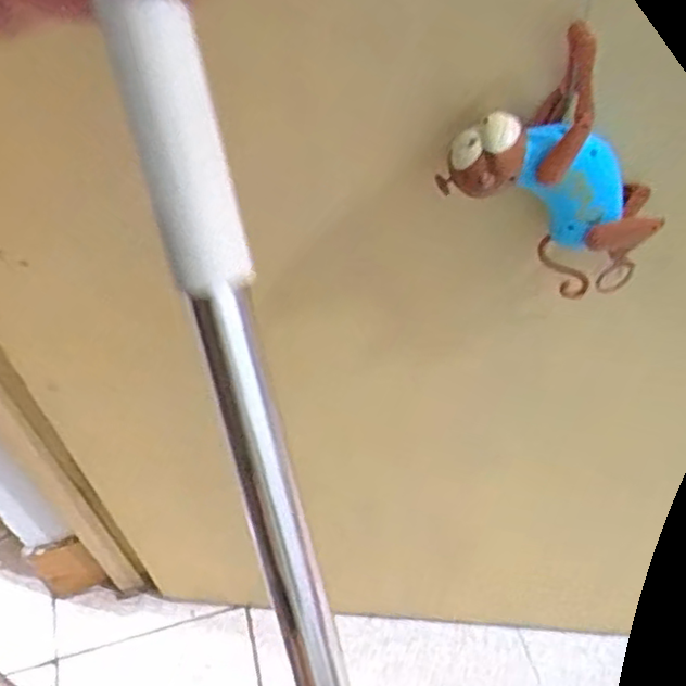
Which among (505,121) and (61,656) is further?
(61,656)

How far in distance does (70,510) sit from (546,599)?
67.9 centimetres

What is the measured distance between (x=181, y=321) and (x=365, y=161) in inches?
8.63

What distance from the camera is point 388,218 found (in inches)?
22.49

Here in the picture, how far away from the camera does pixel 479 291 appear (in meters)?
0.596

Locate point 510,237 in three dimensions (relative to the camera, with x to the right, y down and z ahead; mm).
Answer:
(123, -77, 528)

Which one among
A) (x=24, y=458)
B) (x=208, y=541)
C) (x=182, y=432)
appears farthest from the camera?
(x=208, y=541)

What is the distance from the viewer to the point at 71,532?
41.99 inches

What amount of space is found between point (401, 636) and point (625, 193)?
0.855m

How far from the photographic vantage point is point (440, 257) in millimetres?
581

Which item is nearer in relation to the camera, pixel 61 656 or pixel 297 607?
pixel 297 607

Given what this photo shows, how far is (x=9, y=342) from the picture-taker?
0.685 m

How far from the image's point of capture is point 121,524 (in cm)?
101.3

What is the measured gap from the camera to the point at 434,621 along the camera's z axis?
3.729ft

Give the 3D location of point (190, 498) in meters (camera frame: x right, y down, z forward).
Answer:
(-0.195, 0.199, 0.924)

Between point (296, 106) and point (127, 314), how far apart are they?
24.1 cm

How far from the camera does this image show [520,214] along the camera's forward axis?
19.70 inches

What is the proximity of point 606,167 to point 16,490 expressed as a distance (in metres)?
0.844

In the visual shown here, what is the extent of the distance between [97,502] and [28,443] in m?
0.152

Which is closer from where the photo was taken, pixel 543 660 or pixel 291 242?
pixel 291 242

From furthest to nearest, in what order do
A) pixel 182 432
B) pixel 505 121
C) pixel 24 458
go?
1. pixel 24 458
2. pixel 182 432
3. pixel 505 121

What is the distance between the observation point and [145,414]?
0.764 m

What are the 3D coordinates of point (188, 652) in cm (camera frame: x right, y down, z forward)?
(-24.6, 49.4, 115.0)
